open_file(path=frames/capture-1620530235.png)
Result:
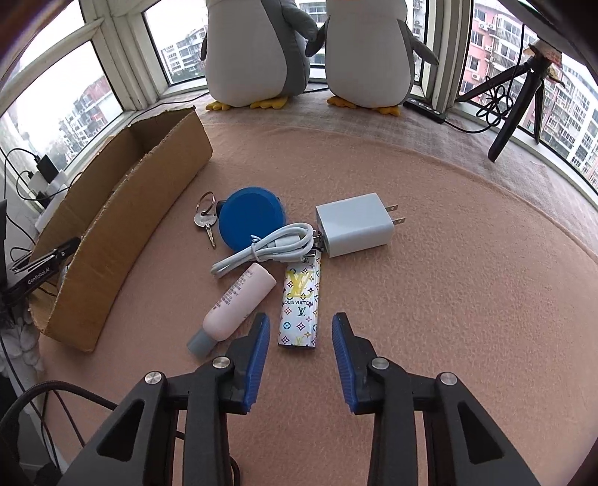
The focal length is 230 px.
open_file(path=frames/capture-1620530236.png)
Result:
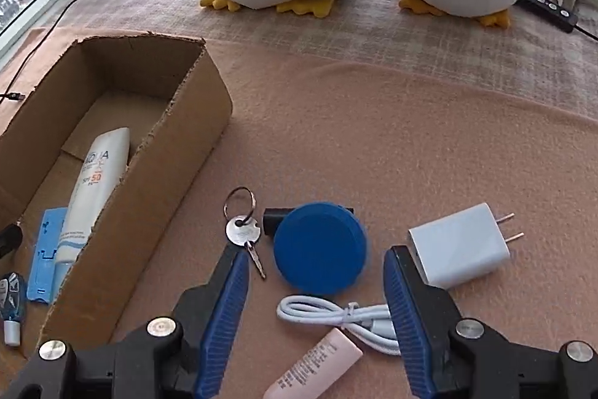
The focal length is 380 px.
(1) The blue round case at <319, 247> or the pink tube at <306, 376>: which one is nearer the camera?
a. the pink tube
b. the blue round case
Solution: a
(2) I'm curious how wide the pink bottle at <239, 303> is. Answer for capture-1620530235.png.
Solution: 20 mm
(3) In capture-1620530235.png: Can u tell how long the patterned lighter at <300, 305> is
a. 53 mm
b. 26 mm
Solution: a
